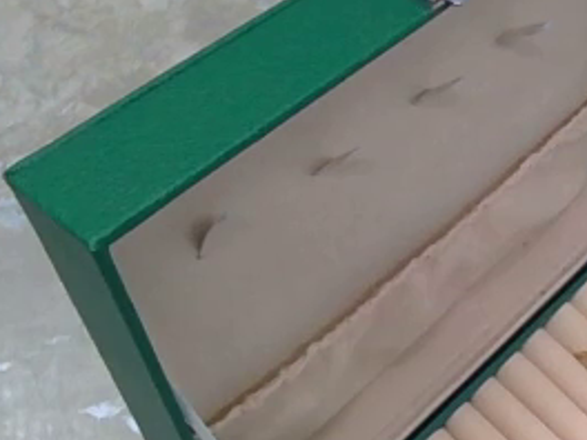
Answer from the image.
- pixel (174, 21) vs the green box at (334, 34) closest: green box at (334, 34)
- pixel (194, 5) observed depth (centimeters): 52
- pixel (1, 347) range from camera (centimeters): 42
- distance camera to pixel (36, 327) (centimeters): 43
